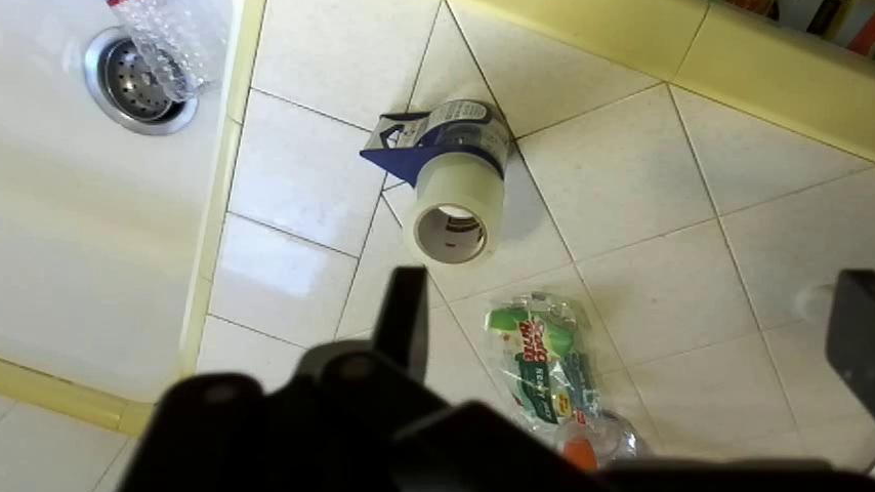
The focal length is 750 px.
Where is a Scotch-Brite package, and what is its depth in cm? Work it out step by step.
Location: (535, 324)
Opposite edges: (499, 372), (582, 351)
Span in the image = sqrt((582 - 499)**2 + (372 - 351)**2) = 86 px
Real span ~ 6.9 cm
Depth = focal length * real span / span in the image = 750 * 6.9 / 86 = 60.2 cm
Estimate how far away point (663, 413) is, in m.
0.63
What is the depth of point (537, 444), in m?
0.09
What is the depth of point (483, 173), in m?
0.46
